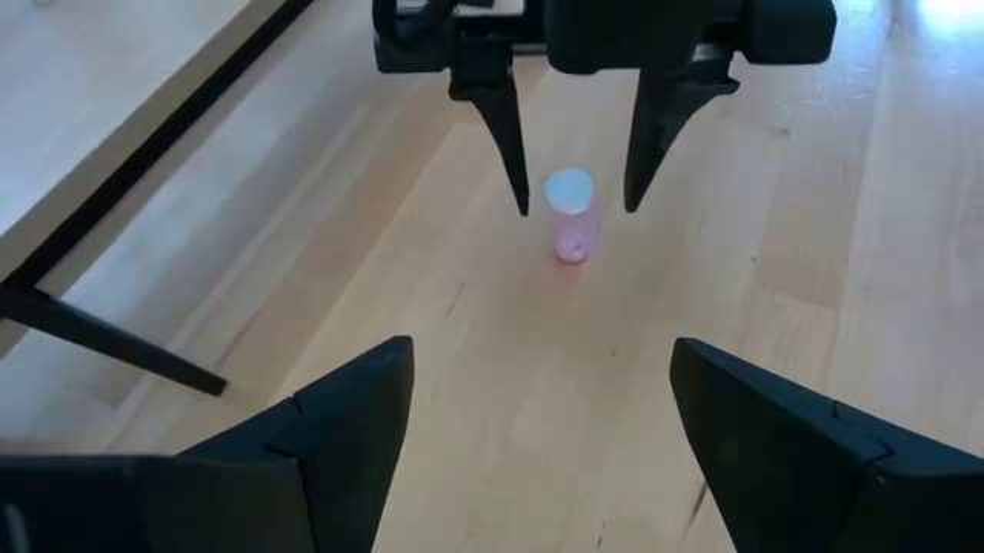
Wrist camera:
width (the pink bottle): 2.2 cm
